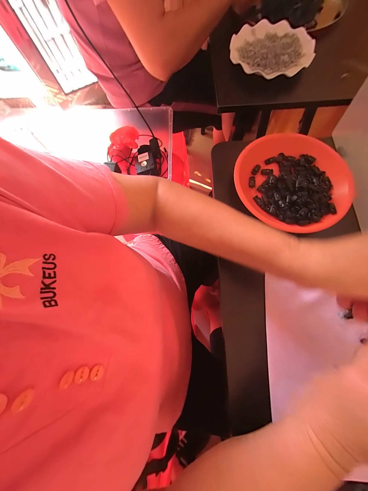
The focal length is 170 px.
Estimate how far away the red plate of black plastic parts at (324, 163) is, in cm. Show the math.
Edge pixels: (234, 183), (354, 184)
Actual size ≈ 21.5 cm
Apparent size = √((354 - 234)² + (184 - 183)²) = 120 px
Depth = focal length · actual size / apparent size = 170 · 21.5 / 120 = 30.5 cm
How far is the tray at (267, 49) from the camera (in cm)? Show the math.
Edge pixels: (229, 49), (314, 49)
Actual size ≈ 19.6 cm
Apparent size = 314 - 229 = 85 px
Depth = focal length · actual size / apparent size = 170 · 19.6 / 85 = 39.2 cm
